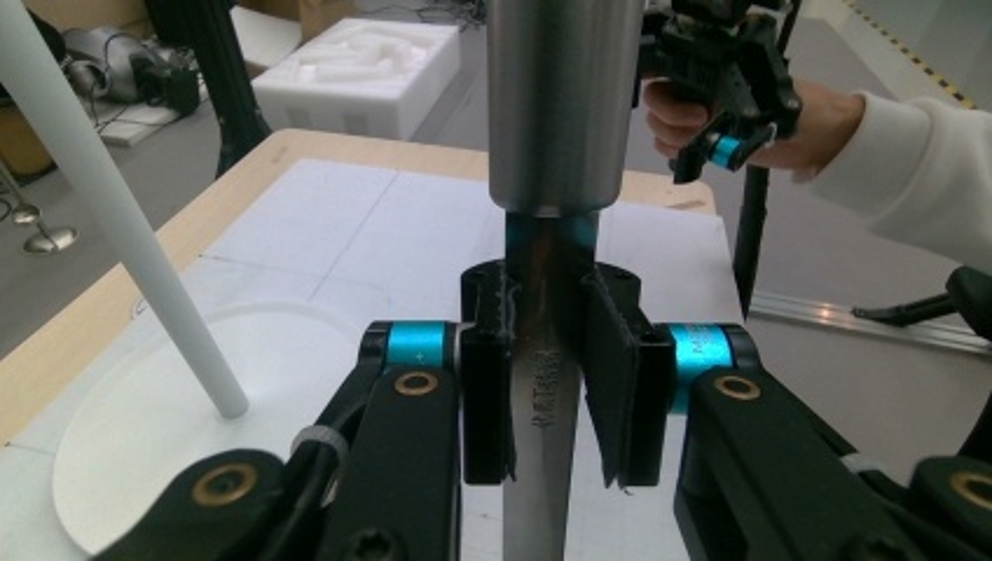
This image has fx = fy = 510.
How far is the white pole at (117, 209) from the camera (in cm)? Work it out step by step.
Actual size ≈ 1.9 cm
Edge pixels: (96, 223), (134, 200)
Apparent size = √((134 - 96)² + (223 - 200)²) = 44 px
Depth = focal length · actual size / apparent size = 510 · 1.9 / 44 = 22.0 cm
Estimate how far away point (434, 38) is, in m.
2.257
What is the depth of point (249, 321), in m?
0.411
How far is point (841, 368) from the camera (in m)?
1.202
